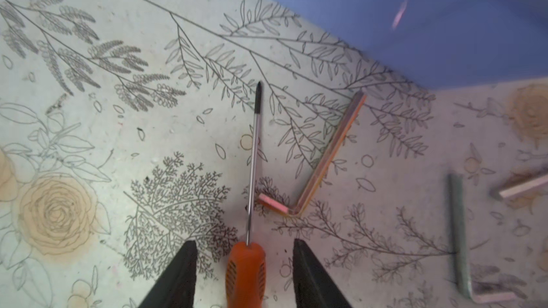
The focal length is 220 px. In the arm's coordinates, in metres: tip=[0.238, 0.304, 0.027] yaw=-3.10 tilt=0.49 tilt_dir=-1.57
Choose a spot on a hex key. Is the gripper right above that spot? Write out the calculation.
Hex key: at (320, 169)
Where the gripper would land: (241, 243)
Offset right in the picture ≈ 0.038 m
Offset up in the picture ≈ 0.032 m
Picture right, in the arm's axes = (cos(yaw), sin(yaw)) = (cos(-3.10), sin(-3.10)) = (-0.999, -0.042)
Picture up, in the arm's axes = (-sin(yaw), cos(yaw)) = (0.042, -0.999)
Move = offset right × picture right + offset up × picture up = 0.038 × (-0.999, -0.042) + 0.032 × (0.042, -0.999) = (-0.037, -0.034) m
New position = tip + move = (0.238, 0.304) + (-0.037, -0.034) = (0.201, 0.270) m
Length of the move = √((-0.037)² + (-0.034)²) = 0.050 m
Lined up (within 0.02 m)? 0.050 ≥ 0.02, so no
